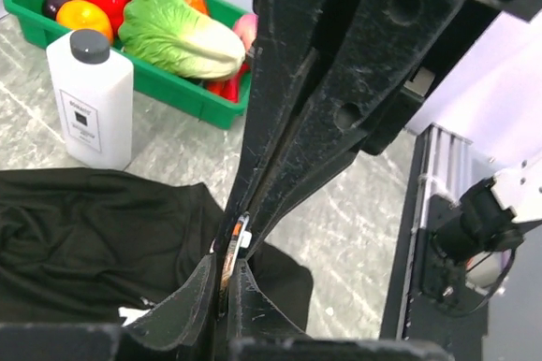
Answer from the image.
longest side of the white bottle	16 cm
camera depth of the white bottle	35 cm
